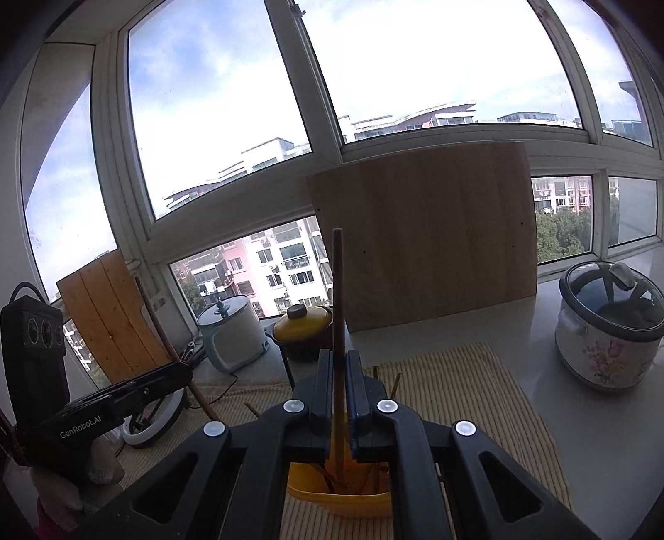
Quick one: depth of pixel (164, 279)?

30.2 inches

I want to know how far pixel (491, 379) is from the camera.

14.9 inches

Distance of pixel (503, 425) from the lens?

11.5 inches

